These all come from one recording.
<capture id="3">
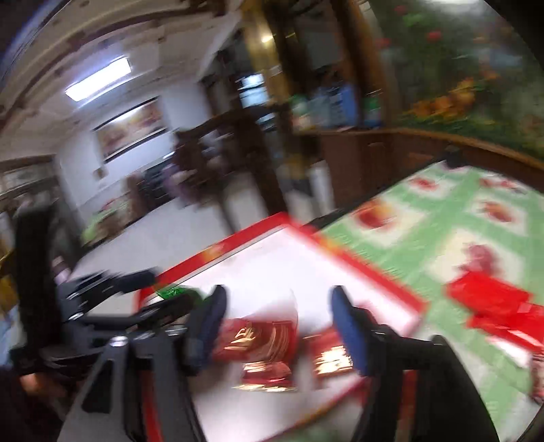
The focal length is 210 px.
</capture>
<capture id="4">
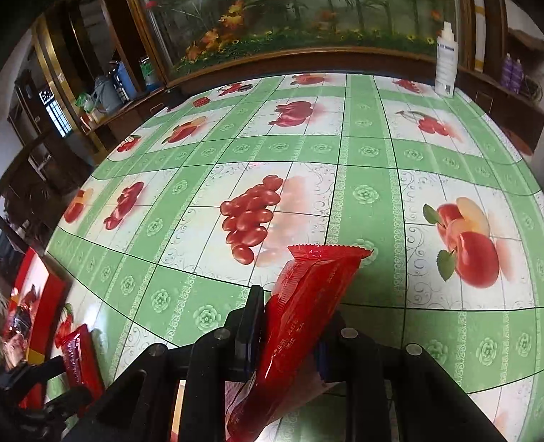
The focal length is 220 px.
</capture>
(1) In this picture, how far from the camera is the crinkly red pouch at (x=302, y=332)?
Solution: ~7.3 centimeters
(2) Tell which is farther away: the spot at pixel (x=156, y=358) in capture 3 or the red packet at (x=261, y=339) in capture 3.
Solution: the red packet at (x=261, y=339) in capture 3
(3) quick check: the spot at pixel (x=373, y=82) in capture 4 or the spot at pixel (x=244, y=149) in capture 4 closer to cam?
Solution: the spot at pixel (x=244, y=149) in capture 4
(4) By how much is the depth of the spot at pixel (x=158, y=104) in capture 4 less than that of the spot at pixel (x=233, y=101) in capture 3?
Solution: 189.3 centimeters
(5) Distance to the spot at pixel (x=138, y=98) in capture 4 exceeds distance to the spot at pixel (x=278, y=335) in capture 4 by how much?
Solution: ~112.1 centimeters
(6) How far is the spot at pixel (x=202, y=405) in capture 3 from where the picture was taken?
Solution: ~12.9 centimeters
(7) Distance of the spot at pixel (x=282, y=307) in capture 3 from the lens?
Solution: ~21.3 centimeters
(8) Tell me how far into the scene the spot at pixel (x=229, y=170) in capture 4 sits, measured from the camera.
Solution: ~24.0 centimeters
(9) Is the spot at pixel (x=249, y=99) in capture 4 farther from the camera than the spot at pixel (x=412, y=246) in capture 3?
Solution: yes
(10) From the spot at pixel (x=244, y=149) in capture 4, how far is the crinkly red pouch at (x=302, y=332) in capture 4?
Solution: ~23.4 centimeters
